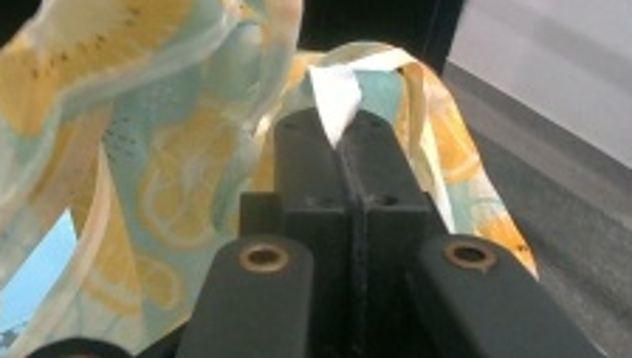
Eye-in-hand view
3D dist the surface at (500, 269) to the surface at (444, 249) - 7 mm.
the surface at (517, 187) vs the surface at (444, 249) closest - The surface at (444, 249).
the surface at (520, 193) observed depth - 1659 mm.
